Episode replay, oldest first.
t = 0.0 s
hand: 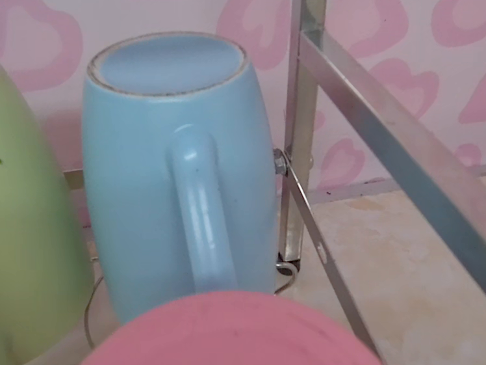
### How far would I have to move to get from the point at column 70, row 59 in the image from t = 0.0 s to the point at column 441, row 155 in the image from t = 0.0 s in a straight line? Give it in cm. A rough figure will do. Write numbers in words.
Twenty-four centimetres.

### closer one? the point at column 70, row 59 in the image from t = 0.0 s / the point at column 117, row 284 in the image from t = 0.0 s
The point at column 117, row 284 in the image from t = 0.0 s.

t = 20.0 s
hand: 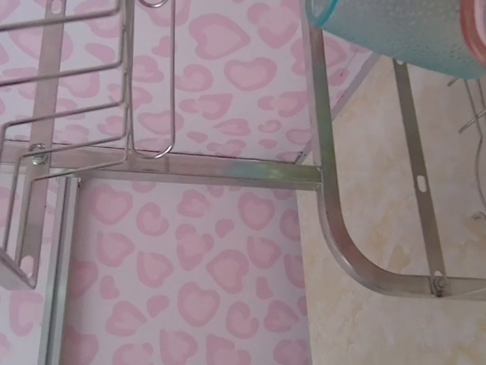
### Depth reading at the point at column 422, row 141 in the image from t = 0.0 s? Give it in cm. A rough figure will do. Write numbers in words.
Thirteen centimetres.

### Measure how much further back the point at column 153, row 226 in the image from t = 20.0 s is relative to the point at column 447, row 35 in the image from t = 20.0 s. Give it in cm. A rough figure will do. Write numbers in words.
Fifty-one centimetres.

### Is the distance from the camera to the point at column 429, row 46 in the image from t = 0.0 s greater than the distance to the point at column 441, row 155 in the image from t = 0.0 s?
Yes.

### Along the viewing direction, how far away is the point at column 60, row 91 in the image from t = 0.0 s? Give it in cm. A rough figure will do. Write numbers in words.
Twenty-nine centimetres.

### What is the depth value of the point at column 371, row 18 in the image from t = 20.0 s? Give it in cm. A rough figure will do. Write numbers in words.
Twenty-five centimetres.

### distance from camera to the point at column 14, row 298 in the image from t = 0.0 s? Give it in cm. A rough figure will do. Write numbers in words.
Sixteen centimetres.

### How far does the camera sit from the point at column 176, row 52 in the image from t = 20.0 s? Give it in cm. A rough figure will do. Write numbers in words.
Fifty-seven centimetres.

